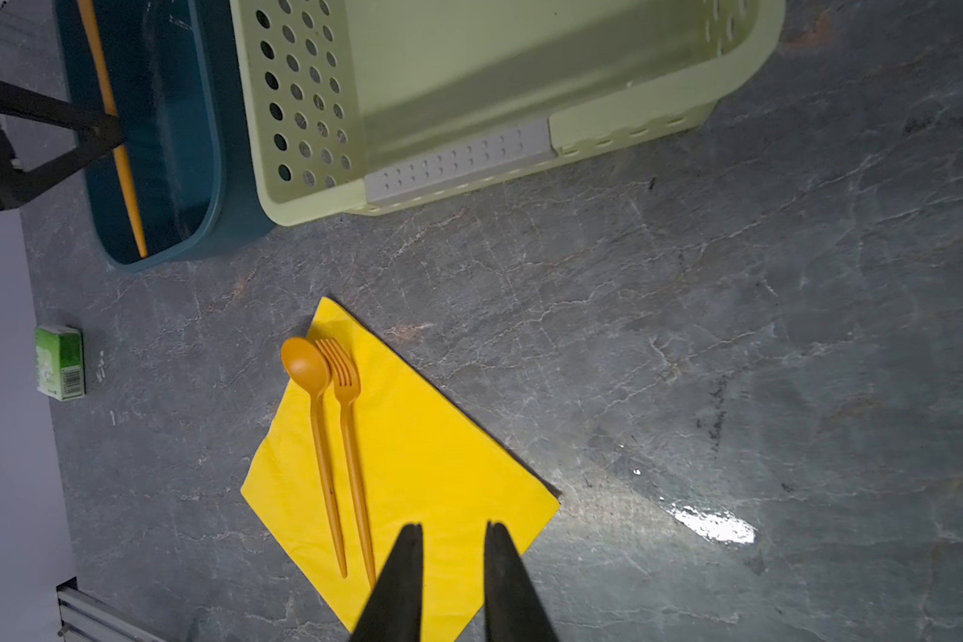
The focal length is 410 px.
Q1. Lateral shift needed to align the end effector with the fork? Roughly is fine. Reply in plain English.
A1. Compared with the fingertips, the fork sits off to the side by 7 cm left.

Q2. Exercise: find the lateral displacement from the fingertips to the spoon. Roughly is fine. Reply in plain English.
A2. The TCP must translate sideways to align with the spoon, by 10 cm left.

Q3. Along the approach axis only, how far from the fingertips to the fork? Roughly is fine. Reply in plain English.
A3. Depth-wise, along the approach, the fork lies in front of the fingers by 18 cm.

